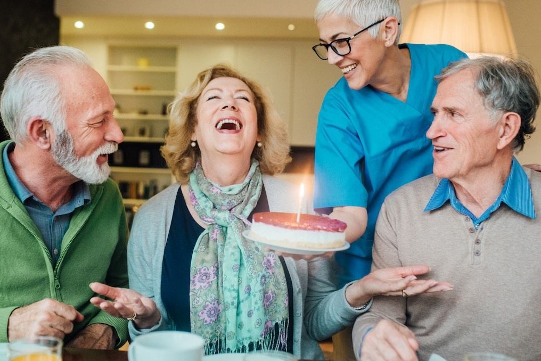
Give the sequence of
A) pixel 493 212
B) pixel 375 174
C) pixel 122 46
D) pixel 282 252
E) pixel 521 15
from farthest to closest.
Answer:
1. pixel 122 46
2. pixel 521 15
3. pixel 375 174
4. pixel 493 212
5. pixel 282 252

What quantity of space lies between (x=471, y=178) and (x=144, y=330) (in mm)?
1002

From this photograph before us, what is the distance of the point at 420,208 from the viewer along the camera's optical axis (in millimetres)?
1689

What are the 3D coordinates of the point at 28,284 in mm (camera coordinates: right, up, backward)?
(-677, -290, -1591)

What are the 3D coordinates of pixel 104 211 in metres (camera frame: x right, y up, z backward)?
(-0.53, -0.10, -1.82)

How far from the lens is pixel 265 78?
7.26m

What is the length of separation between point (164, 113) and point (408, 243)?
628cm

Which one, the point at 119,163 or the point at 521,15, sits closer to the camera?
the point at 521,15

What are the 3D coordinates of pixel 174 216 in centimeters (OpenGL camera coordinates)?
(-31, -12, -186)

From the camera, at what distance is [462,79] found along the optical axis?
165 centimetres

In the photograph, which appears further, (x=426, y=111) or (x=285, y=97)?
(x=285, y=97)

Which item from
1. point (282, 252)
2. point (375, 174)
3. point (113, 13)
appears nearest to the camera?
point (282, 252)

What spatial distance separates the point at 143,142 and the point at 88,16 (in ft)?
6.06

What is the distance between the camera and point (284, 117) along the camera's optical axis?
7.22 metres

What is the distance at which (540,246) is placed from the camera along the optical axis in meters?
1.55

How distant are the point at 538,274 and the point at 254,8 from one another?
5176 mm

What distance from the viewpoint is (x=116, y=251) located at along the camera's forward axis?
6.18 feet

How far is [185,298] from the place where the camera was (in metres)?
1.74

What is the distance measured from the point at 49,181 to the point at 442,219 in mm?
1146

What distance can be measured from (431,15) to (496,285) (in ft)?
6.15

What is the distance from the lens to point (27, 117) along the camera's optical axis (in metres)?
1.64

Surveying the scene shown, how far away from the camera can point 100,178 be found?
169 cm

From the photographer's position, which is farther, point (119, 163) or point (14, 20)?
point (119, 163)
